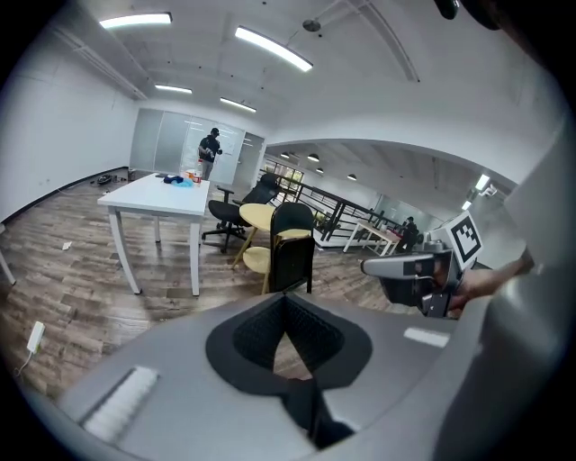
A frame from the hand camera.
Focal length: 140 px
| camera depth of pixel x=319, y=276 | 67 inches |
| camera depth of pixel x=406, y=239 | 125 inches |
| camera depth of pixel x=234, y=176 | 215 inches |
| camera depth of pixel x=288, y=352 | 30 inches |
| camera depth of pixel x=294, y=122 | 152 inches |
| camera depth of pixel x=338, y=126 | 94 inches |
